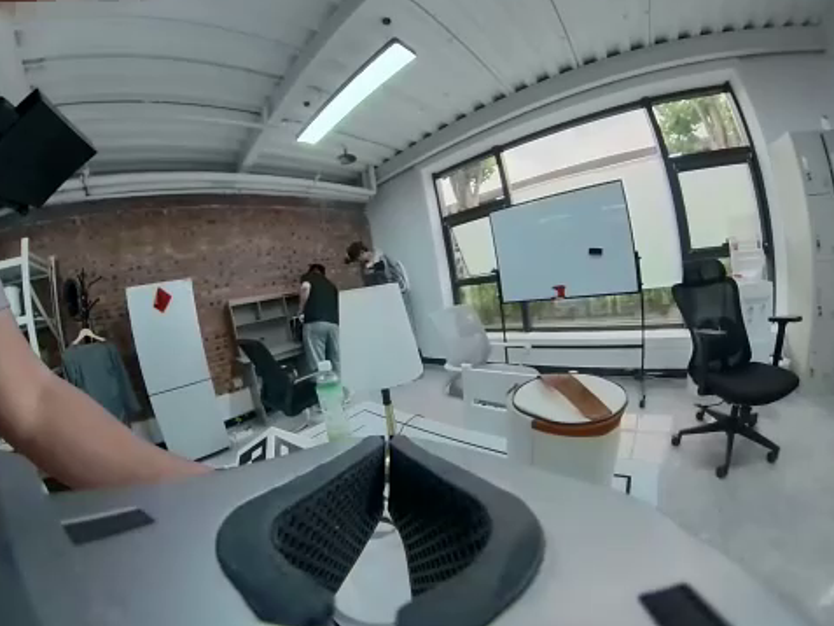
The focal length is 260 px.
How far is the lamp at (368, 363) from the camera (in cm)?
45.7
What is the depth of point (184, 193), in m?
2.138
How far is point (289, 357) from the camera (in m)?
2.699
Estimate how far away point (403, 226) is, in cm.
351.3
